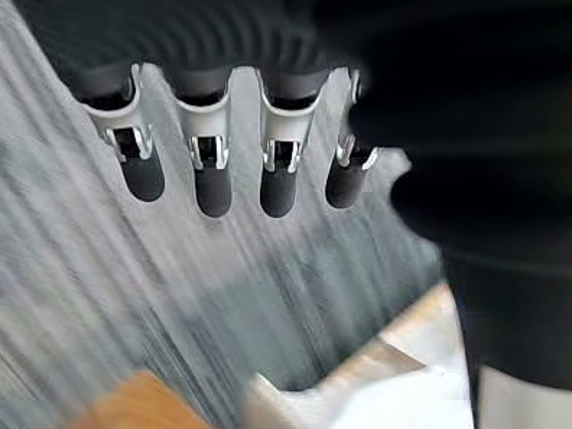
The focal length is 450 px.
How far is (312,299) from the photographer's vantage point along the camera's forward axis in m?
0.753

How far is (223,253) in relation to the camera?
26.10 inches

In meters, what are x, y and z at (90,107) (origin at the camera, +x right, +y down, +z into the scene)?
(-0.056, -0.030, 0.130)

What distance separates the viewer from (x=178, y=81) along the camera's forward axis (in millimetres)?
123

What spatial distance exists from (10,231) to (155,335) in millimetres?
229

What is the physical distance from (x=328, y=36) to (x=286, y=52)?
0.013m

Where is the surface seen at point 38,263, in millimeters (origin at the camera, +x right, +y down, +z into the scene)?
(-308, 60, 536)

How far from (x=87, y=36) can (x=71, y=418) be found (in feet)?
2.025

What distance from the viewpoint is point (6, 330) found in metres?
0.517

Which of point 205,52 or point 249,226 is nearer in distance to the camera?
point 205,52

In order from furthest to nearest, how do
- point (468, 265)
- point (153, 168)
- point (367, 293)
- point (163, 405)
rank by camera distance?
point (367, 293) > point (163, 405) > point (153, 168) > point (468, 265)

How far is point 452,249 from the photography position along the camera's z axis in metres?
0.064

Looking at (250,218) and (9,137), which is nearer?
(9,137)

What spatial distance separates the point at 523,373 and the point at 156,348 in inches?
24.33

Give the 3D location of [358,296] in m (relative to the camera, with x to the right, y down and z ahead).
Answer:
(0.128, 0.147, 0.802)

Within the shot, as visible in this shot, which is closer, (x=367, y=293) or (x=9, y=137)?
(x=9, y=137)

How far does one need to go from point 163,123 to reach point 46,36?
545mm

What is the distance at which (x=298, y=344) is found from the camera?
2.441 ft

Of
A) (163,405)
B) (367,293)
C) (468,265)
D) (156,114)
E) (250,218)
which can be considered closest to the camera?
(468,265)

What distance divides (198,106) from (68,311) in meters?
0.507

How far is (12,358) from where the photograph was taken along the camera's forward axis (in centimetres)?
51.9

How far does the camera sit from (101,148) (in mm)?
571

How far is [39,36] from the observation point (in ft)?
0.282
